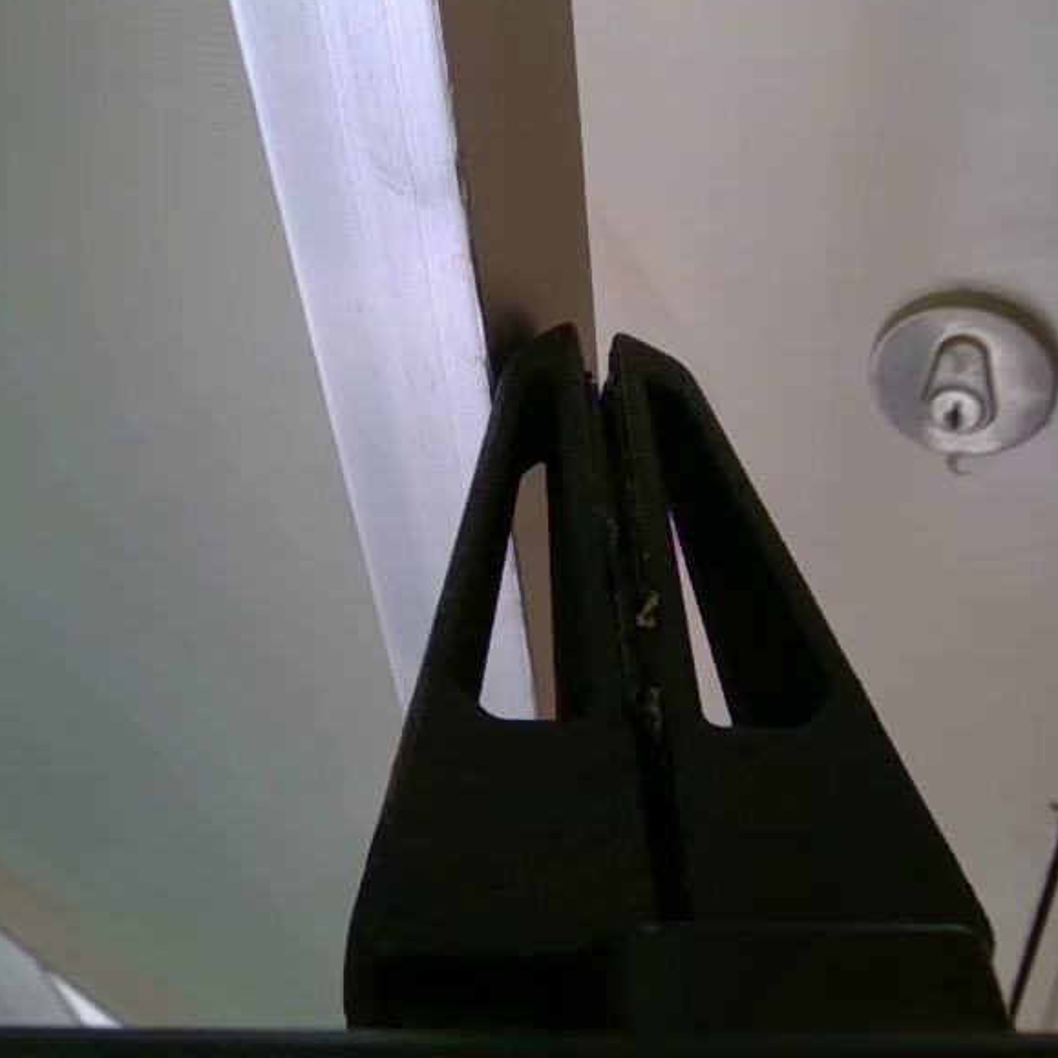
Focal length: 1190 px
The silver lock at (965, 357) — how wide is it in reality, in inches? 2
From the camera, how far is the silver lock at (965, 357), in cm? 32
